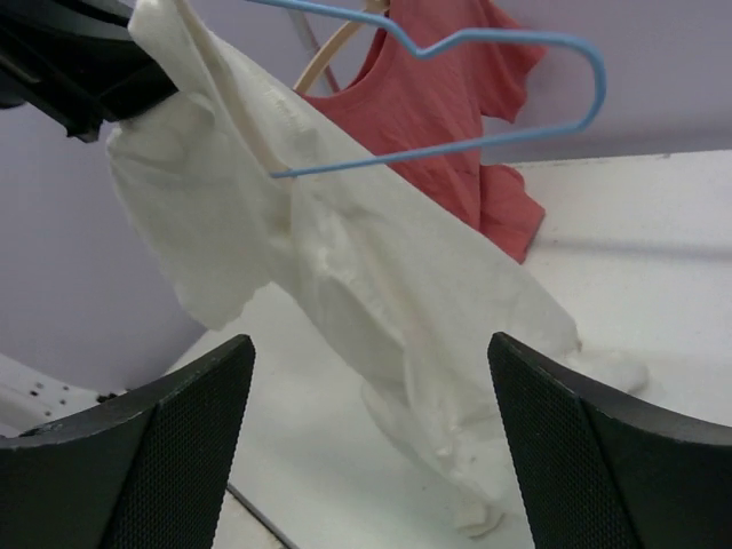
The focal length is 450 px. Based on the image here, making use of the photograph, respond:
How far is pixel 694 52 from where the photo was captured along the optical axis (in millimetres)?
583

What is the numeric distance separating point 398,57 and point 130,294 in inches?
24.49

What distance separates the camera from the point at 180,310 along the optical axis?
2.909ft

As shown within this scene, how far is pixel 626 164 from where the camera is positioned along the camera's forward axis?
68.1cm

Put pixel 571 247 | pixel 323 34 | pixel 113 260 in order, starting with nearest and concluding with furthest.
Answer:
pixel 571 247, pixel 113 260, pixel 323 34

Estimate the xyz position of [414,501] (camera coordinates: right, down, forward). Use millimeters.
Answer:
(39, 216, 439)

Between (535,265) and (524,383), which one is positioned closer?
(524,383)

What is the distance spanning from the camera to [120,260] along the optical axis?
2.627 ft

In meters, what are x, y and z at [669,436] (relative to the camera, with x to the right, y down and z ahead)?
(0.044, 0.023, 0.066)

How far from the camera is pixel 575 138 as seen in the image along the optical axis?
0.763 m

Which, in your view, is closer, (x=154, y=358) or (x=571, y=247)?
(x=571, y=247)

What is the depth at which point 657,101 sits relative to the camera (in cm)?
64.9

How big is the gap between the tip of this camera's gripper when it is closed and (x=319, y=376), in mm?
506

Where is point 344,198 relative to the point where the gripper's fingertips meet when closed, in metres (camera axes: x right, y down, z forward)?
(-0.019, -0.073, 0.147)

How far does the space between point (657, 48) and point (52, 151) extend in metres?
0.911

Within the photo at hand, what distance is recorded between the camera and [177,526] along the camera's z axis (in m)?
0.092

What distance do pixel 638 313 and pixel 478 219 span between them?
235 millimetres

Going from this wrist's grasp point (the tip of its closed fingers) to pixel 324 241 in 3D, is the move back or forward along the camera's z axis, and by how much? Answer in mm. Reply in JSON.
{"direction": "forward", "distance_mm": 151}

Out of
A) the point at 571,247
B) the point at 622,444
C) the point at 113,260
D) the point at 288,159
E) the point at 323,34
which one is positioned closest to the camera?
the point at 622,444

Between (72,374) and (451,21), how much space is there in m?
0.834

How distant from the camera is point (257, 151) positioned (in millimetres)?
280

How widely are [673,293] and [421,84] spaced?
394 millimetres

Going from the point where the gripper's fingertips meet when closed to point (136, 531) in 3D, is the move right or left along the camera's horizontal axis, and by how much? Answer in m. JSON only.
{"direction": "left", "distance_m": 0.040}

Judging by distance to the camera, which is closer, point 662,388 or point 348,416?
point 662,388

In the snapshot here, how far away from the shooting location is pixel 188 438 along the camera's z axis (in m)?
0.097

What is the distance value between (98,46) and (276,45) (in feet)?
2.648

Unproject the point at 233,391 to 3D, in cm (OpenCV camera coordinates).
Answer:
(-4.0, 3.1, 12.6)
